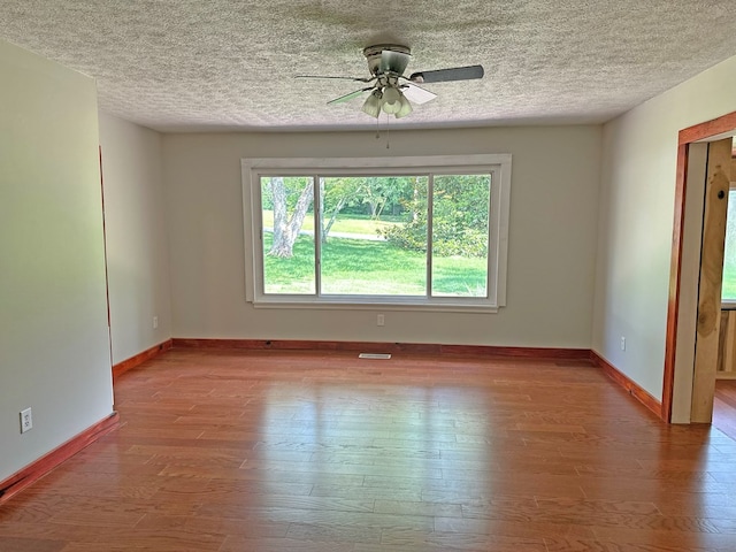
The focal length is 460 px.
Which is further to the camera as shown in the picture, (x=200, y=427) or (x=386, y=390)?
(x=386, y=390)

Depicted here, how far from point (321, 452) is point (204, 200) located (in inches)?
128

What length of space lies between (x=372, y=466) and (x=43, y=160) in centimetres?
253

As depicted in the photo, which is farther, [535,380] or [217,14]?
[535,380]

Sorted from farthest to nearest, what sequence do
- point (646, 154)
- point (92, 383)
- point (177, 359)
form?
point (177, 359), point (646, 154), point (92, 383)

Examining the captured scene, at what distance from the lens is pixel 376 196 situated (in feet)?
16.3

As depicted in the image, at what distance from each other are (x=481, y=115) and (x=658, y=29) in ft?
6.35

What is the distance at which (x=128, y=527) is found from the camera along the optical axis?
7.07ft

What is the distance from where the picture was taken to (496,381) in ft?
13.6

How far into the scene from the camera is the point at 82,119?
2.90 metres

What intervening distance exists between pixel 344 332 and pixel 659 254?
304cm

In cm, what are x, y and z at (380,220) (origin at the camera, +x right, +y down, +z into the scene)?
(13, -60, 500)

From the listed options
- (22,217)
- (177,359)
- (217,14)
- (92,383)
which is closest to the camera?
(217,14)

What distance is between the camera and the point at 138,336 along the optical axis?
4594mm

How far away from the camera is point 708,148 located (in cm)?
309

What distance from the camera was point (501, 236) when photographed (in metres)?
4.76

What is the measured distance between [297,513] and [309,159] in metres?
3.55

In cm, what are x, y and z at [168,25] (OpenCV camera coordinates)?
(-94, -117, 218)

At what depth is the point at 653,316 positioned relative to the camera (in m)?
3.52

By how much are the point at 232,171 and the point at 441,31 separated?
3.24 meters

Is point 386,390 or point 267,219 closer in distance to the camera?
point 386,390

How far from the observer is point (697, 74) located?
2.93 metres

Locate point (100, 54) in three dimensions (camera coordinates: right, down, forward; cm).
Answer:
(-147, -121, 255)
